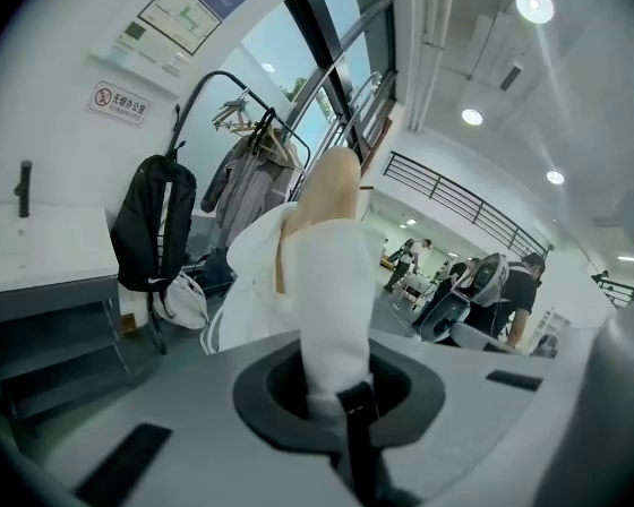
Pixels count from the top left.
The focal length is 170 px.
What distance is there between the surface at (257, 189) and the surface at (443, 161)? 5.37 m
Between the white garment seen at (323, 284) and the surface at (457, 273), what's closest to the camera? The white garment seen at (323, 284)
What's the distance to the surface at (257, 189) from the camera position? 1.04 m
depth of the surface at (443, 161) 3.80 m
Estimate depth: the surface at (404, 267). 4.12 m
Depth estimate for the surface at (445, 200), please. 3.95 m
